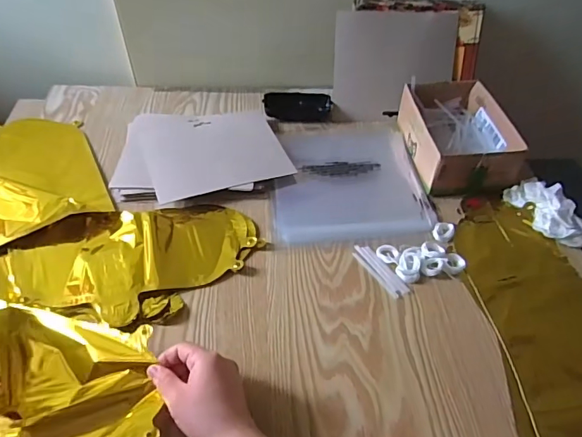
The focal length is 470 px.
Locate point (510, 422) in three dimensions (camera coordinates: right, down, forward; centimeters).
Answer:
(21.2, 19.7, 43.7)

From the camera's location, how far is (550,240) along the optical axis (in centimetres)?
59.3

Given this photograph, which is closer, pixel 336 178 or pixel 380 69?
pixel 336 178

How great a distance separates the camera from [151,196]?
64.4 centimetres

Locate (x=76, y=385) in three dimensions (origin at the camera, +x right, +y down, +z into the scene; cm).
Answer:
(-19.8, 15.5, 43.4)

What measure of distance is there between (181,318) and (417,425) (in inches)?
10.51

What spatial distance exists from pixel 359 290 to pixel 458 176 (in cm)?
21.9

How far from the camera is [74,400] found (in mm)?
425

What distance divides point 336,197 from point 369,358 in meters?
0.24

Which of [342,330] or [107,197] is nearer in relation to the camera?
[342,330]

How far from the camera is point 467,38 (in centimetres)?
76.4

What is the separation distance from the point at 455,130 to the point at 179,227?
0.44m

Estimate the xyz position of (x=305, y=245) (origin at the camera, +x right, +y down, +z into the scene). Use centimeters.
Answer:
(2.0, 3.5, 59.3)

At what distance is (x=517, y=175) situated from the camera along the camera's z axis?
25.33 inches

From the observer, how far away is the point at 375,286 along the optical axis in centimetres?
54.6

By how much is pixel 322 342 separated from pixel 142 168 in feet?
1.19

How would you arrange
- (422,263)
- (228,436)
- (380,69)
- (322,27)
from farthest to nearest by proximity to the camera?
(322,27) → (380,69) → (422,263) → (228,436)

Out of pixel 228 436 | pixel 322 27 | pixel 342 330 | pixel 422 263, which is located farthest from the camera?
pixel 322 27

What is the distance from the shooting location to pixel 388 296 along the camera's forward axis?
1.760ft

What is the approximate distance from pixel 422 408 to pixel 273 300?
194 mm

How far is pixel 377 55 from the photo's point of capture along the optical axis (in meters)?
0.76

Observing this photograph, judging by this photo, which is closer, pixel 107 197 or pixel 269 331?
pixel 269 331

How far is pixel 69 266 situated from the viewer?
559mm
